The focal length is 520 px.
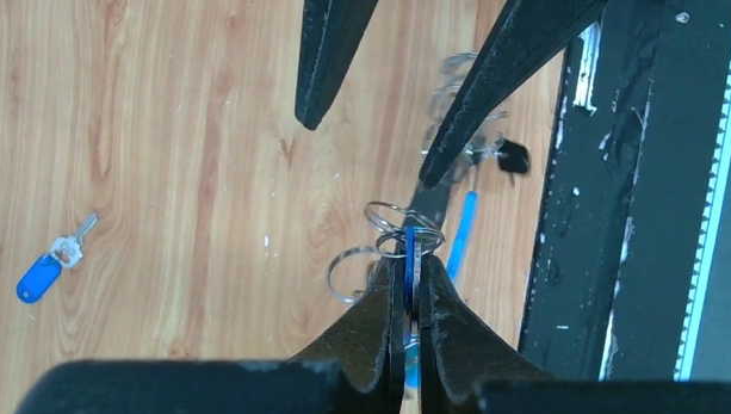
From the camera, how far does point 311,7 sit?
0.410 ft

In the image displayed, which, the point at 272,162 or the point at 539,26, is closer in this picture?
the point at 539,26

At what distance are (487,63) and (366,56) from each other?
11.78 inches

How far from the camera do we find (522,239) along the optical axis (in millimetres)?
392

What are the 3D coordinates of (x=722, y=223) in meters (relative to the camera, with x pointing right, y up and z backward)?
(0.268, -0.013, -0.361)

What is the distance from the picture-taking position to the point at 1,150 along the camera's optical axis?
463 mm

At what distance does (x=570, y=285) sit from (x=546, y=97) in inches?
5.76

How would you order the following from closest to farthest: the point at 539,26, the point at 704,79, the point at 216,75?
the point at 539,26 → the point at 704,79 → the point at 216,75

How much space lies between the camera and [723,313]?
14.35 inches

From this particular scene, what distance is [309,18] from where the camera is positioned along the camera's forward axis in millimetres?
127

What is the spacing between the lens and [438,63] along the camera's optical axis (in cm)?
39.4

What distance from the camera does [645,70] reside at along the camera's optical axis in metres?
0.364

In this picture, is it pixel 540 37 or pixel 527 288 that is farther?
pixel 527 288

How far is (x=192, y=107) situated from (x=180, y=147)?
33 millimetres

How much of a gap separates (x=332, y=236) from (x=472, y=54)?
0.590 feet

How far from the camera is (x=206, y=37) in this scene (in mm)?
425

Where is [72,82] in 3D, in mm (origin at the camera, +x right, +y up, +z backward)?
(-240, 102, -448)

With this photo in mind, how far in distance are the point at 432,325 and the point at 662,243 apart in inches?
13.75

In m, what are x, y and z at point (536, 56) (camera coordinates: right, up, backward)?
(0.039, 0.034, -0.113)

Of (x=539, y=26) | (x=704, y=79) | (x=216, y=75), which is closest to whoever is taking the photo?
(x=539, y=26)

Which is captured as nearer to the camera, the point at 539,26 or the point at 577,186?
the point at 539,26

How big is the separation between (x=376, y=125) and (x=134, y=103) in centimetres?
20.1

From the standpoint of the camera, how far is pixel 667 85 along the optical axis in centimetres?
36.1
